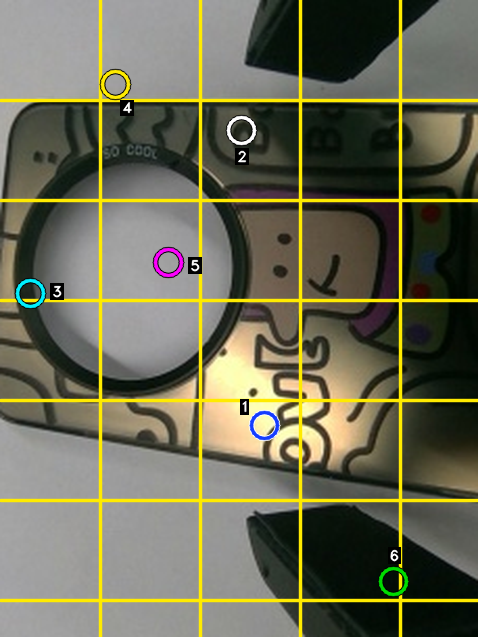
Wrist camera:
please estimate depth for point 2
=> Roughly 10.3 centimeters from the viewpoint.
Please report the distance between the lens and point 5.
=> It's roughly 11.4 centimeters from the lens.
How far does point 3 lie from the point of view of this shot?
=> Roughly 11.3 centimeters from the viewpoint.
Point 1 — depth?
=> About 9.9 centimeters from the camera.
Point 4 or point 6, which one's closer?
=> Point 6 is closer.
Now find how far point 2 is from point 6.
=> It's about 9.2 centimeters.
